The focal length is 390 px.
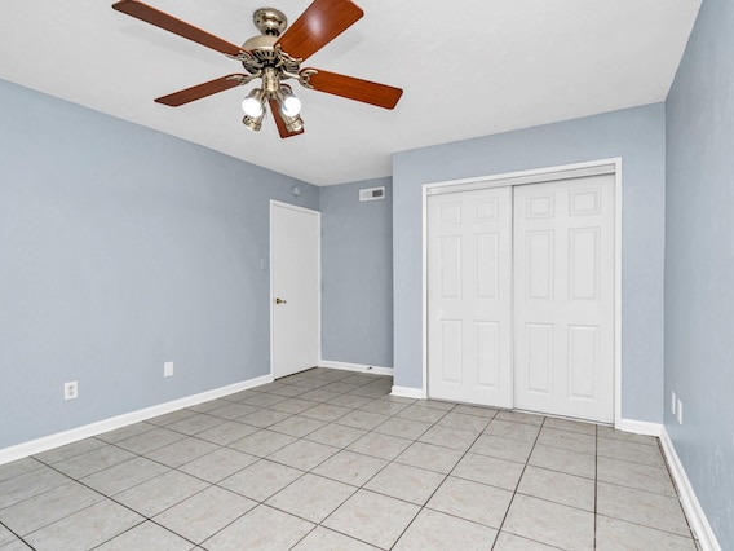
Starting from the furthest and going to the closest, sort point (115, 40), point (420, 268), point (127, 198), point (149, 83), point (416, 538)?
point (420, 268) → point (127, 198) → point (149, 83) → point (115, 40) → point (416, 538)

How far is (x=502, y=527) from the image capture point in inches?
73.3

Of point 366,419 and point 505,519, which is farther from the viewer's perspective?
point 366,419

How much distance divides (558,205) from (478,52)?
5.40 feet

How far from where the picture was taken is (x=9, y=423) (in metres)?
2.56

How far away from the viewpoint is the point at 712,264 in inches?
66.5

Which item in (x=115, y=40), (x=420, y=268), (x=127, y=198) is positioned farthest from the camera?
(x=420, y=268)

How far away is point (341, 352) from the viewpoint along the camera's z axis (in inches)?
208

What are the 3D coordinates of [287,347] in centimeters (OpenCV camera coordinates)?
(-100, 90, 489)

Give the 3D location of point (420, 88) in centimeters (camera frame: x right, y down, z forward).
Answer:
(37, -129, 268)

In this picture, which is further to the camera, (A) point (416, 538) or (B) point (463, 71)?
(B) point (463, 71)

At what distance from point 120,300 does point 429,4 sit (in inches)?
120

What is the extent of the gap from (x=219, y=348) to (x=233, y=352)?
0.19m

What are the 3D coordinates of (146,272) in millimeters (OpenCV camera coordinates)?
(-1906, -28, 3371)

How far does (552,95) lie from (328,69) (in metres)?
1.61

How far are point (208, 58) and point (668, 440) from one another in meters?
3.83

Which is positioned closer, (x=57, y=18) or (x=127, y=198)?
(x=57, y=18)

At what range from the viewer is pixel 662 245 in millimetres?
2879

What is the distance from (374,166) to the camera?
4523 millimetres

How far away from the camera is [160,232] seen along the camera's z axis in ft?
11.4

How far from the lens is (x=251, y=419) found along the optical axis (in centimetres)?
334

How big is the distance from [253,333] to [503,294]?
2.71 meters

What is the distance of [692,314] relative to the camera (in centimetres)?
204
